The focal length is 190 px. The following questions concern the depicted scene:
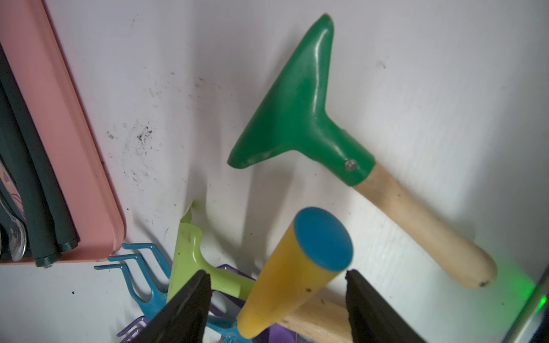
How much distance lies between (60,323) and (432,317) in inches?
17.70

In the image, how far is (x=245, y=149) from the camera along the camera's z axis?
95mm

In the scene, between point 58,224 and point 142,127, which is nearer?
point 142,127

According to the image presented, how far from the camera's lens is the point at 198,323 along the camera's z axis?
0.083 meters

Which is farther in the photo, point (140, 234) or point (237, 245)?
point (140, 234)

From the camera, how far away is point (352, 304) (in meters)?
0.087

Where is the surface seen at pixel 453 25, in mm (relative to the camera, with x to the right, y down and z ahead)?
(84, -64, 91)

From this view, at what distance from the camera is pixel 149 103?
5.93 inches

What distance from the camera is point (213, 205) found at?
15.7 cm

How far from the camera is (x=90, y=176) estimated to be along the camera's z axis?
183mm

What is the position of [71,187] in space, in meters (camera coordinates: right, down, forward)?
(-0.206, 0.018, 0.193)

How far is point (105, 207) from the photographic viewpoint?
0.169 metres

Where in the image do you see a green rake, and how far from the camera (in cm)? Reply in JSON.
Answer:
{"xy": [297, 118], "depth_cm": 8.6}

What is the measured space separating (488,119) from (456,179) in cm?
3.0

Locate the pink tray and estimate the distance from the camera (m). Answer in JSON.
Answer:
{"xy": [74, 148], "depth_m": 0.180}

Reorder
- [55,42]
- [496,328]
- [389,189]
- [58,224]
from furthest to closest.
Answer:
[58,224]
[55,42]
[496,328]
[389,189]

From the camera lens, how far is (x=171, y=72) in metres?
0.140

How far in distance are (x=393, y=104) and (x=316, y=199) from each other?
0.069 meters
